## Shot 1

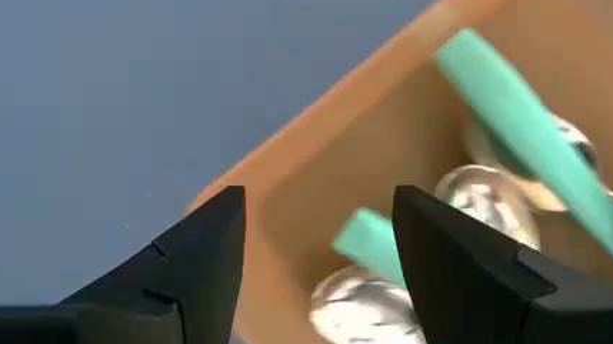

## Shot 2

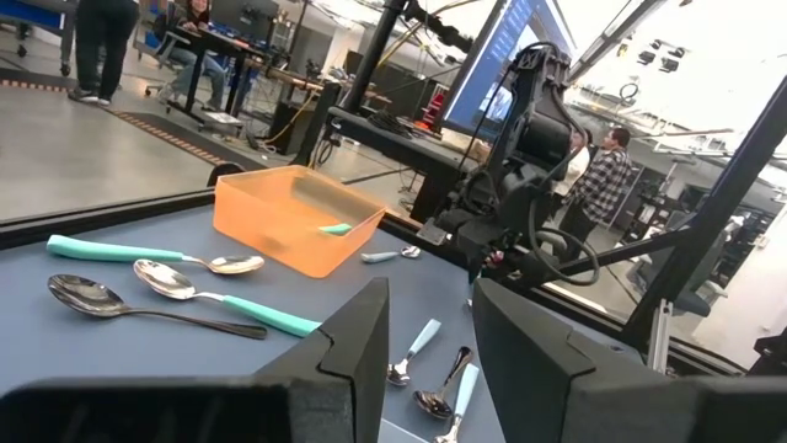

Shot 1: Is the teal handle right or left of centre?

Right.

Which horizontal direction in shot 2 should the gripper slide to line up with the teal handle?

Left.

